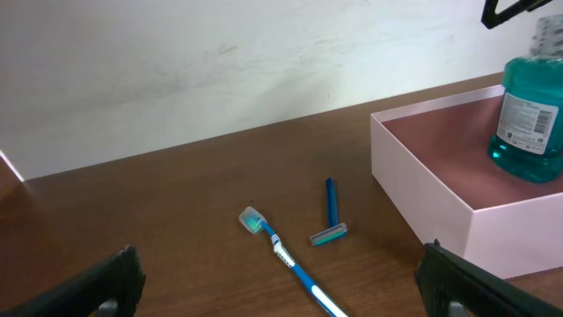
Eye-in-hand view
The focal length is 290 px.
The side-to-side move that centers the gripper on the blue toothbrush at (252, 220) is 4 cm left.
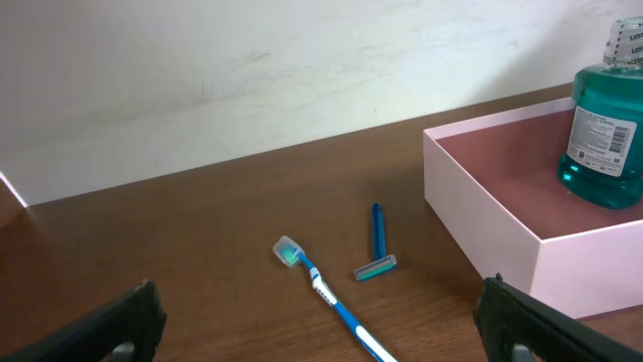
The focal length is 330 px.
The side-to-side move that centers the gripper on the teal mouthwash bottle at (601, 161) is 28 cm right.
